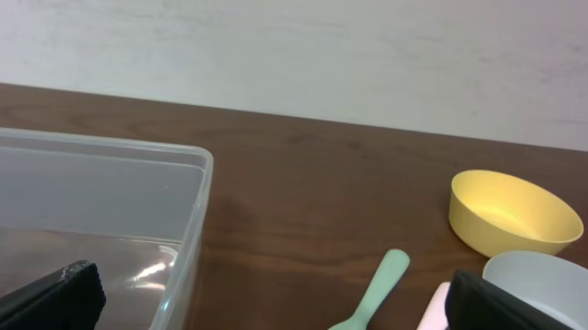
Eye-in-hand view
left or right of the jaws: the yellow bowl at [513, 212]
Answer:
The answer is right.
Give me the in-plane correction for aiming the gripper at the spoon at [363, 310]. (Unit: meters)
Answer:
It needs 0.074 m right and 0.155 m down.
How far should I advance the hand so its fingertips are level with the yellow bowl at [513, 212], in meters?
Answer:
It's 0.282 m.
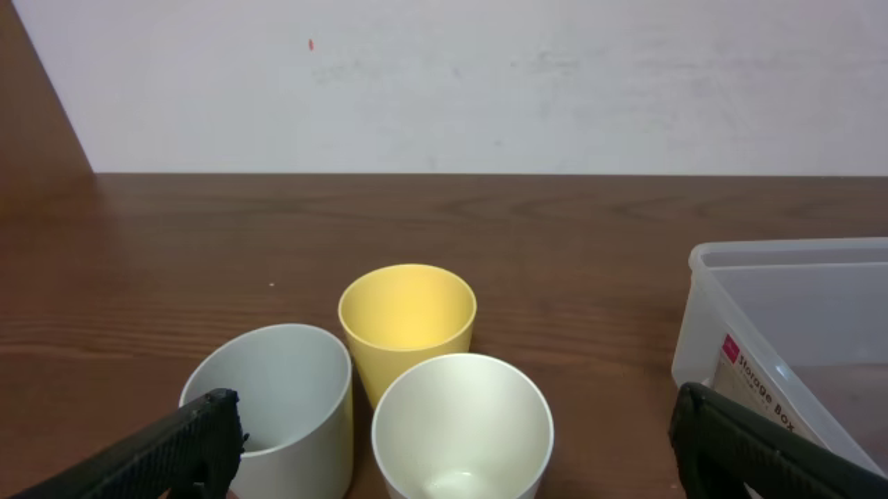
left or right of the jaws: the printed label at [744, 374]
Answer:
The answer is right.
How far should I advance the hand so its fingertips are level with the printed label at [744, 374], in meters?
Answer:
It's 0.099 m.
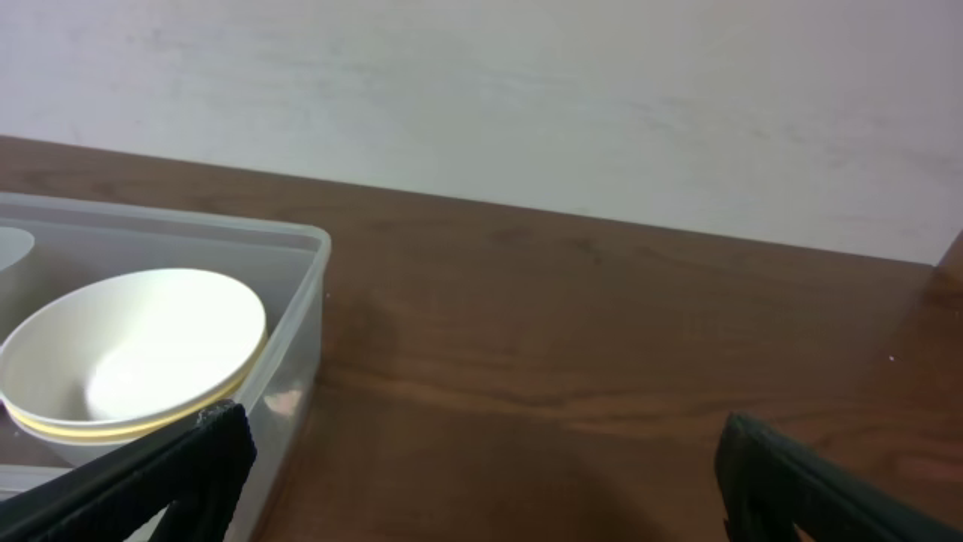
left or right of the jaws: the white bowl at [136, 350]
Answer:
The answer is left.
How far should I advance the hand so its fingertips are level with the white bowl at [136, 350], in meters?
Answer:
It's 0.154 m.
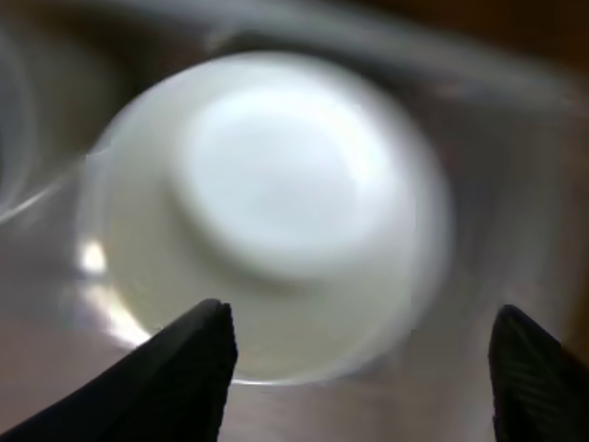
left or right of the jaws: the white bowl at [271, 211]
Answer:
The answer is left.
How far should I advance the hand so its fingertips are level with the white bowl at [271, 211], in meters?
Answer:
It's 0.132 m.
